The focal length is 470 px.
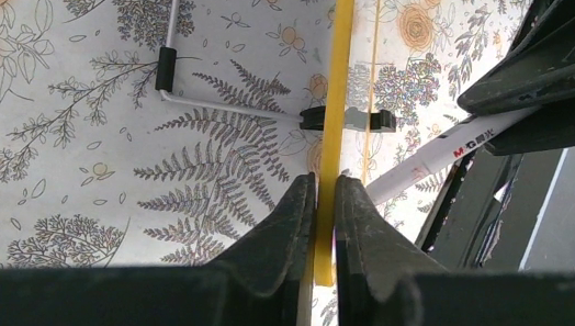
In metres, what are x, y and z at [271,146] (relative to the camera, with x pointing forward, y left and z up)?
(0.340, 0.010, 0.012)

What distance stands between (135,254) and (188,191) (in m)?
0.048

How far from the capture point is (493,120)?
5.71 inches

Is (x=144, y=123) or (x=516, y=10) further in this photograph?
(x=516, y=10)

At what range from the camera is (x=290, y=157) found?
34.7 cm

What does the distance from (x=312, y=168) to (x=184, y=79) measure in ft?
0.369

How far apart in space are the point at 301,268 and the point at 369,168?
1.024 feet

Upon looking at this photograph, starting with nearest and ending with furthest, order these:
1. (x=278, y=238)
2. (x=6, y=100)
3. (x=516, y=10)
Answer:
(x=278, y=238), (x=6, y=100), (x=516, y=10)

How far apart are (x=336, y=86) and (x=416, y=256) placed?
0.245 feet

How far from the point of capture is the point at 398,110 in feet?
1.294

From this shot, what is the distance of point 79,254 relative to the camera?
11.31 inches

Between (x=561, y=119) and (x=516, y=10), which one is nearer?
(x=561, y=119)

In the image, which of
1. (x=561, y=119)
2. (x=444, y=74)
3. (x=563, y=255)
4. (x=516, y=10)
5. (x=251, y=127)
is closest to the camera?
(x=561, y=119)

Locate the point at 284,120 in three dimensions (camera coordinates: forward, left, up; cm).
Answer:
(34.4, 0.1, 3.1)

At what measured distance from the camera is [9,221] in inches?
10.66

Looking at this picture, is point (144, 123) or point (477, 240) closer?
point (144, 123)

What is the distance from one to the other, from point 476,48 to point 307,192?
0.383m

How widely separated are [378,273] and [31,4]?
0.893 feet

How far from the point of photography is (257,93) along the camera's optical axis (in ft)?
1.096

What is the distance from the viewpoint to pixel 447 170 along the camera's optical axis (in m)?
0.424

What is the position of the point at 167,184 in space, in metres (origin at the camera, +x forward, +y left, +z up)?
(0.308, 0.075, -0.013)

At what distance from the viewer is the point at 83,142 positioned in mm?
286

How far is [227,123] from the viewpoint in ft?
1.065
